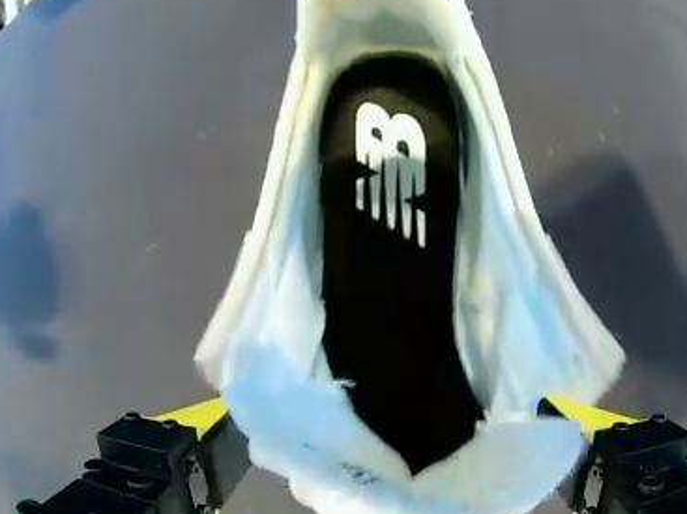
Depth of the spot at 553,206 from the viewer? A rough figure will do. 18 cm
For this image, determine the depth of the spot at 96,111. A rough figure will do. 24 cm
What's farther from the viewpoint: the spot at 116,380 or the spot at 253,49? The spot at 116,380
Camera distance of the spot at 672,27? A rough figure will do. 15 cm
